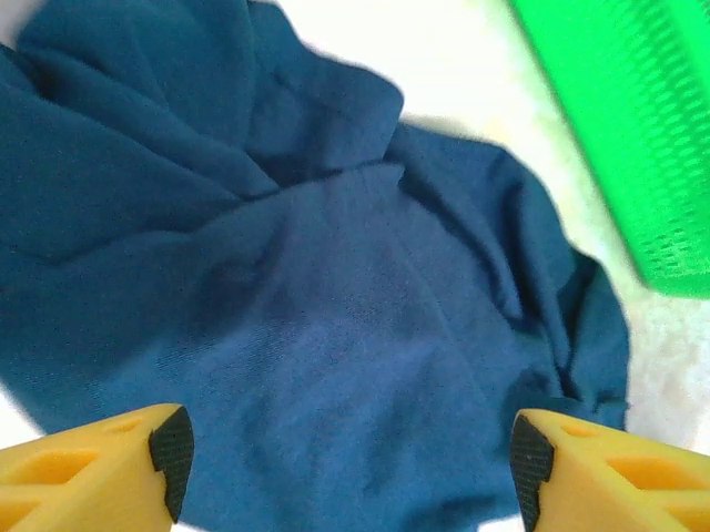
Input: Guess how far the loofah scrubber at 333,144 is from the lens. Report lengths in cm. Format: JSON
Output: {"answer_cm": null}
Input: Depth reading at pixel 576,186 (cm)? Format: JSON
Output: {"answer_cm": 32.0}
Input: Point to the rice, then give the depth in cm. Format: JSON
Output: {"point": null, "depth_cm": null}
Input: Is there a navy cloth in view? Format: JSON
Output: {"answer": true}
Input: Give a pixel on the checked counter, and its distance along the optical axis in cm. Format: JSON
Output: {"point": null, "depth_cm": null}
